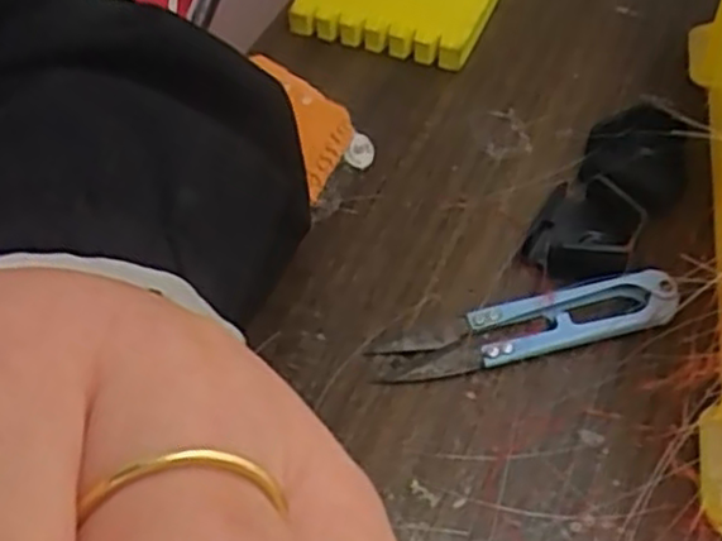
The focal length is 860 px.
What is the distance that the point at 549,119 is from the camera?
346mm

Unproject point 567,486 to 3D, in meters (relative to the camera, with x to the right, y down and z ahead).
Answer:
(0.061, 0.063, 0.249)

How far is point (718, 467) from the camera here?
0.798ft

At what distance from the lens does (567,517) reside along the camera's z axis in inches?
9.60

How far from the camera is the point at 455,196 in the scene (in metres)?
0.318

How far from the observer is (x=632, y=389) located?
0.266m

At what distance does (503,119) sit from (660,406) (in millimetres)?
141

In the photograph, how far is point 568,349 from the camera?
10.85 inches

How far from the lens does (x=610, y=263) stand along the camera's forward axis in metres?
0.283

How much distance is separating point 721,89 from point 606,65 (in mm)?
49

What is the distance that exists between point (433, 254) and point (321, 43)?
0.133 metres

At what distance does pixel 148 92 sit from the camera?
223mm

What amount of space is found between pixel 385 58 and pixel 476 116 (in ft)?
0.178

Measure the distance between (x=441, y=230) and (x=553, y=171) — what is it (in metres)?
0.049

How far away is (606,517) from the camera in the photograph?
0.242 metres

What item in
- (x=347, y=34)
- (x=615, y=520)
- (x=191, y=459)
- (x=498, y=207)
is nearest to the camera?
(x=191, y=459)

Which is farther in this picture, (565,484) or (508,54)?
(508,54)

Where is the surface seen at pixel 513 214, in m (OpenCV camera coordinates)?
(0.056, -0.021, 0.310)

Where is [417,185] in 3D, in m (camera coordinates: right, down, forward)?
(0.022, -0.033, 0.325)

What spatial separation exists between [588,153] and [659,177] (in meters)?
0.029

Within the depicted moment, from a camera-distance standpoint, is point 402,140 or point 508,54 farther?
point 508,54

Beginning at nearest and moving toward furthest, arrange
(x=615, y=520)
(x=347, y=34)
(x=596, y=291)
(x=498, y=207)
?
(x=615, y=520), (x=596, y=291), (x=498, y=207), (x=347, y=34)

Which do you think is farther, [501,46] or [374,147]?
[501,46]
